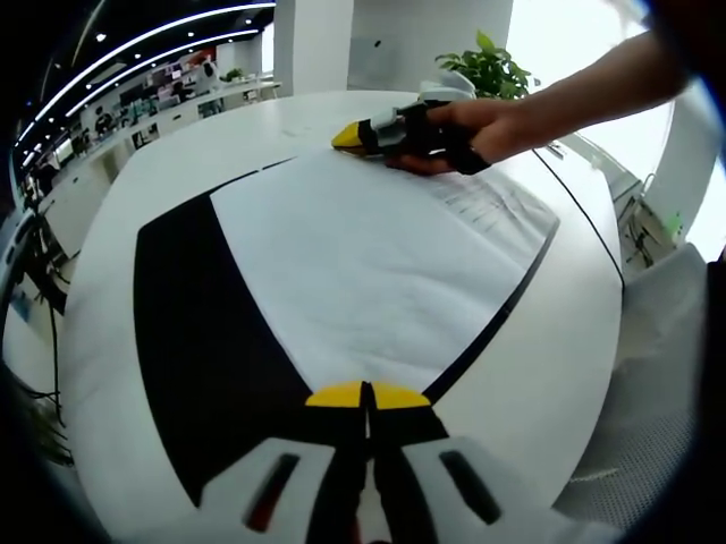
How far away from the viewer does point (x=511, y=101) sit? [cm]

16.0

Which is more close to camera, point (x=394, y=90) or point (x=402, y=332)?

point (x=402, y=332)

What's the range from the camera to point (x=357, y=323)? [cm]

14.5

